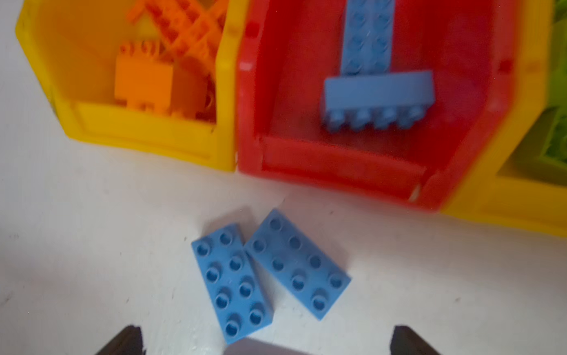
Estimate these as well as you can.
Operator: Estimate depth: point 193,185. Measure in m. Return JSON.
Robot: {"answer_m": 0.20}
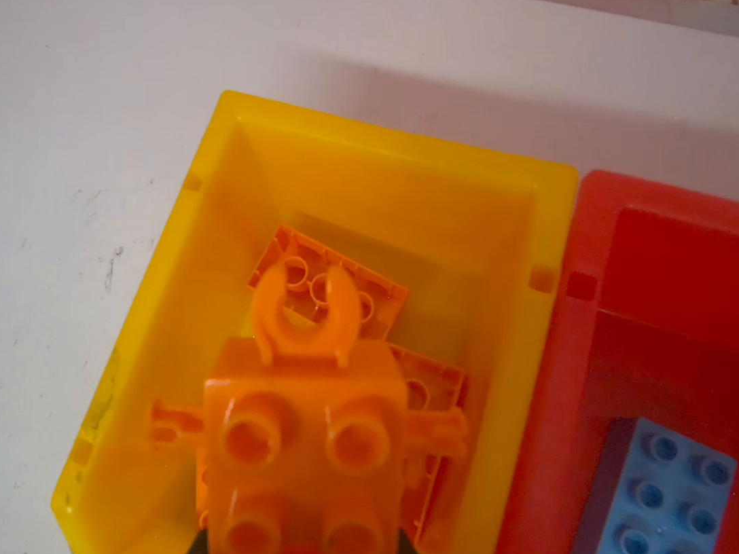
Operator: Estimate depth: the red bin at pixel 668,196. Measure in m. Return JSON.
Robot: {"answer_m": 0.15}
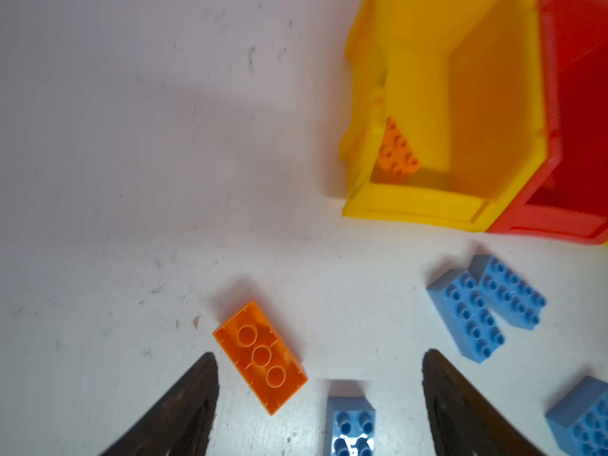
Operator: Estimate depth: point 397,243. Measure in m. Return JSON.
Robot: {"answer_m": 0.22}
